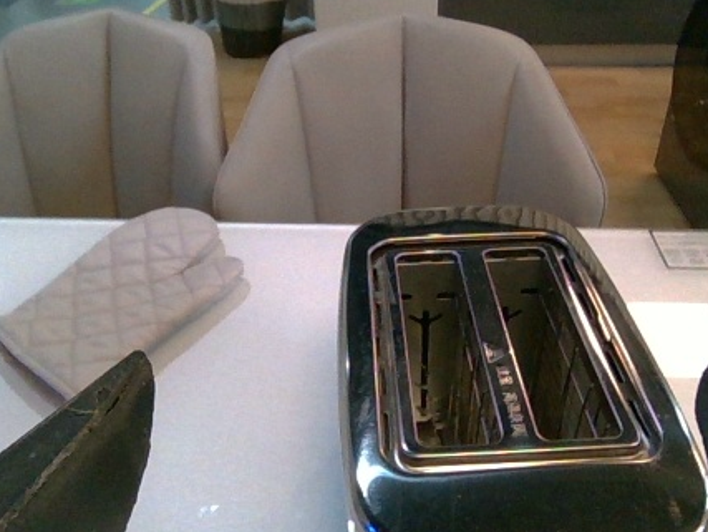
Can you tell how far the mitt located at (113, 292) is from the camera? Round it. The mitt located at (113, 292) sits about 64 cm away.
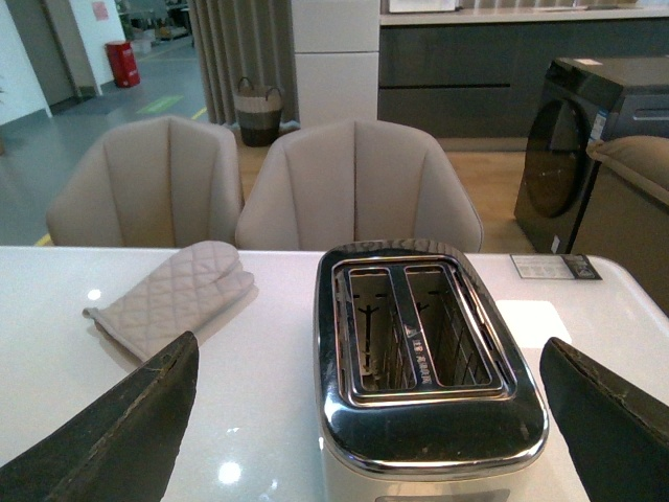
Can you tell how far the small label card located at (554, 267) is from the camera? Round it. The small label card located at (554, 267) sits about 73 cm away.
